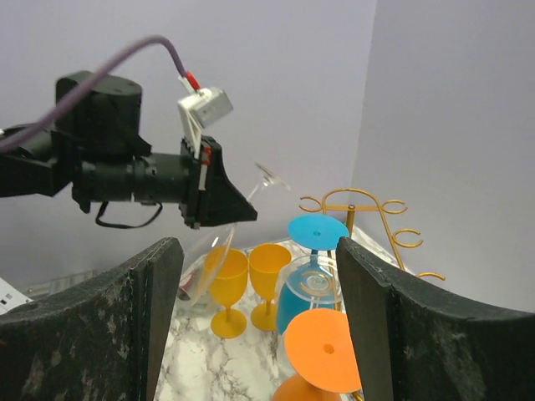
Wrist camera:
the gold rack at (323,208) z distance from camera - 45 centimeters
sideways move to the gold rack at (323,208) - Right by 8 centimeters
